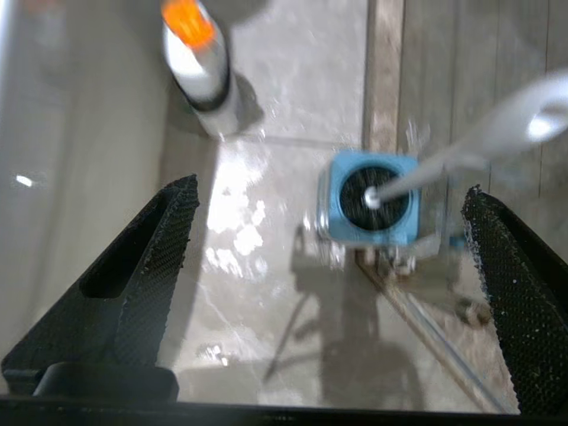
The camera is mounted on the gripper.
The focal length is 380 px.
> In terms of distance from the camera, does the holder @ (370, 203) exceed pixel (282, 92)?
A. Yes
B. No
B
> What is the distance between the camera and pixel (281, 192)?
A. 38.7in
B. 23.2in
B
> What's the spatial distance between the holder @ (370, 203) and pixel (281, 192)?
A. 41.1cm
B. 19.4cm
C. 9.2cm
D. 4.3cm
B
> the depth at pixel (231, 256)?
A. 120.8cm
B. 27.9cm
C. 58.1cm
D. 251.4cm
C
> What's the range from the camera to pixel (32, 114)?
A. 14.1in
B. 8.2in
B
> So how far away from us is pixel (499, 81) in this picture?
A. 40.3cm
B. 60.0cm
B
